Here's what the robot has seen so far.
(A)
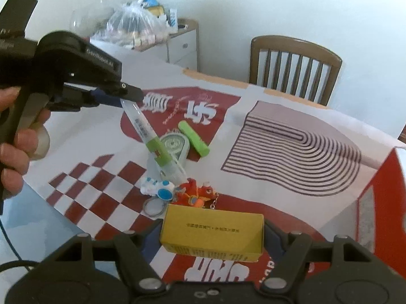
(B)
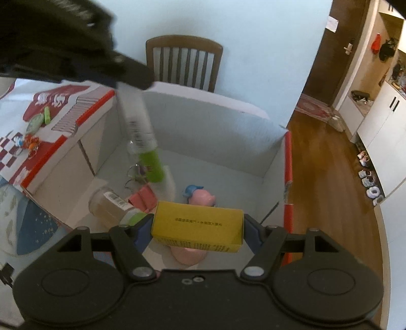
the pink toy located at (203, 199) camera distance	0.242 m
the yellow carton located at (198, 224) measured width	0.030 m
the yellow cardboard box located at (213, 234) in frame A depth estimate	0.117 m
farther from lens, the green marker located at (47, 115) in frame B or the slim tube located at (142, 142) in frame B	The green marker
